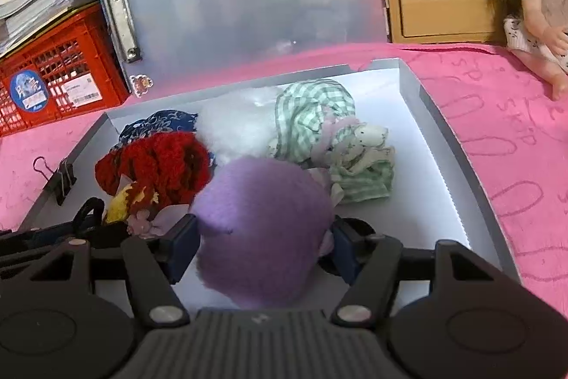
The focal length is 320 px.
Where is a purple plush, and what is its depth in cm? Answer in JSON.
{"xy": [266, 217], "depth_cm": 12.2}
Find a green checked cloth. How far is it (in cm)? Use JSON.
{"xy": [299, 109], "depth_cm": 19.6}
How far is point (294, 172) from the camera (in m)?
0.139
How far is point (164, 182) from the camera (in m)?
0.197
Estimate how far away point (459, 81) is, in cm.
26.0
